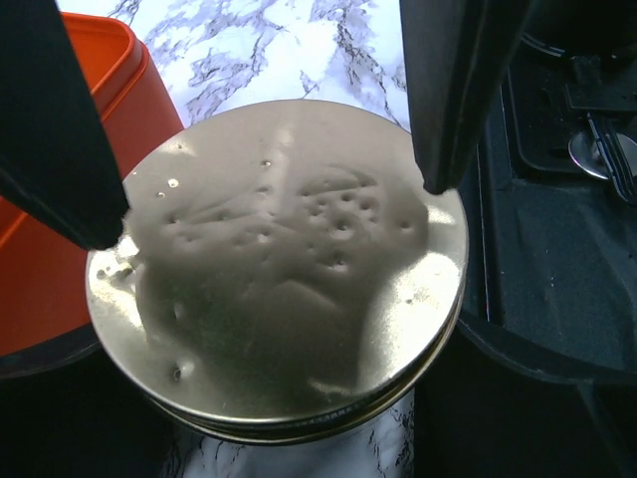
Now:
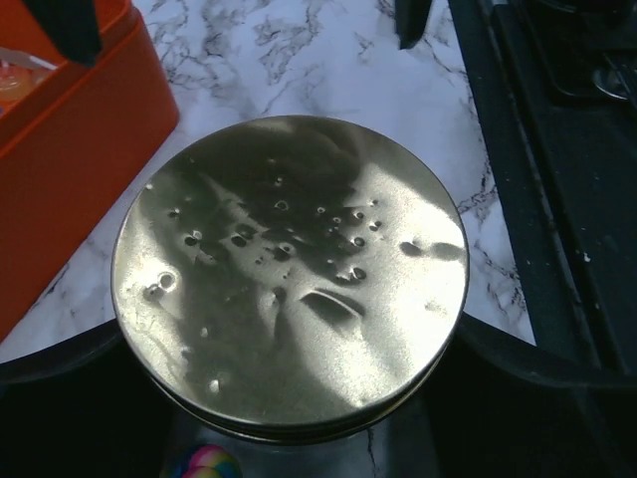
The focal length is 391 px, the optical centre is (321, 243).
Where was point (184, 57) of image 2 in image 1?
hidden
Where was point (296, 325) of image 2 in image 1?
moved
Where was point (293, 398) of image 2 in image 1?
moved
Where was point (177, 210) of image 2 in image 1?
moved
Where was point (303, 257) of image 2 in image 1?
moved
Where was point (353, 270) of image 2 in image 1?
moved
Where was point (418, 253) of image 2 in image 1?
moved
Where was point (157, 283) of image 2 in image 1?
moved
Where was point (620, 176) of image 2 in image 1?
[584, 281]
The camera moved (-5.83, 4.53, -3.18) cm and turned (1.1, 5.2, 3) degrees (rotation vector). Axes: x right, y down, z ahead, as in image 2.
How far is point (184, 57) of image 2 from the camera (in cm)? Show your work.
Match in image 1: hidden, so can't triangulate
Depth by eye ≈ 24.1 cm
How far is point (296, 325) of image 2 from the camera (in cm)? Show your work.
Match in image 1: it moved, so can't triangulate
Depth by eye ≈ 7.9 cm
